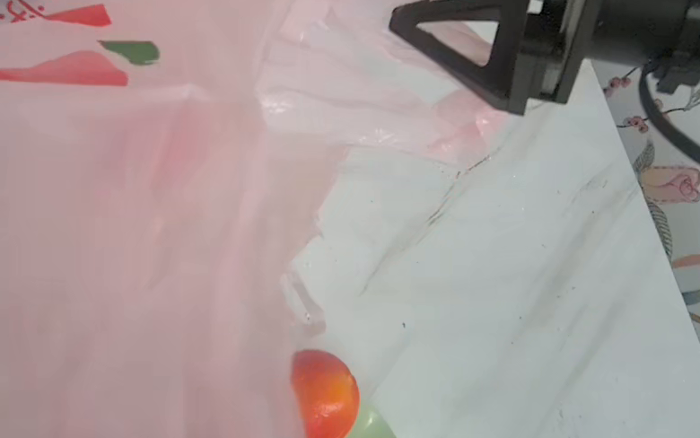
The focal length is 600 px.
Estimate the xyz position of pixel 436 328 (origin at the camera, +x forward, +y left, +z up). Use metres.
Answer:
(0.501, -0.063, -0.077)

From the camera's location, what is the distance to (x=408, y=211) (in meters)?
0.521

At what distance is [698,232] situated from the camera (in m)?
0.808

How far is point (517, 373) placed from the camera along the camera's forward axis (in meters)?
0.541

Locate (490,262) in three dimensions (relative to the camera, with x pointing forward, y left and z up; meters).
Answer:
(0.566, -0.118, -0.032)

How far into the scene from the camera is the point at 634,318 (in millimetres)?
675

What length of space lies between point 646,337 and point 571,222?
0.129m

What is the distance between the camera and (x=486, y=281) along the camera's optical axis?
0.554 meters

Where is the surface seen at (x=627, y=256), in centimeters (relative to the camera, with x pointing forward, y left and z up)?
(70.6, -28.8, -3.1)

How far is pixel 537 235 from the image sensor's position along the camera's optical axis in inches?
24.38

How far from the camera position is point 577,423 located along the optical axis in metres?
0.570

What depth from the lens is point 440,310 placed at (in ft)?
1.668

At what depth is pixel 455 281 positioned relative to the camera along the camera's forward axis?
1.740ft
